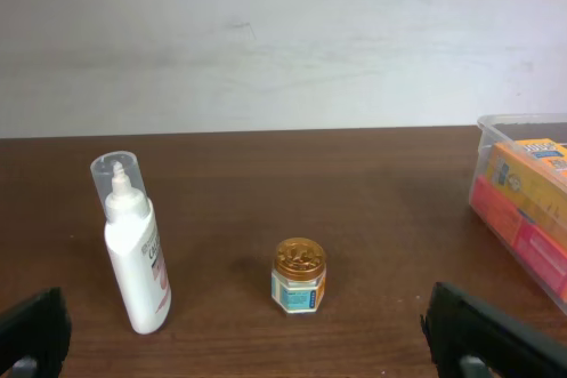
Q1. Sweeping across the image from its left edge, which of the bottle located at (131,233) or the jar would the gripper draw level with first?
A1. The bottle.

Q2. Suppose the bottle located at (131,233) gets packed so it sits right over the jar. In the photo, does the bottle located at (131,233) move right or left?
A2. Right.

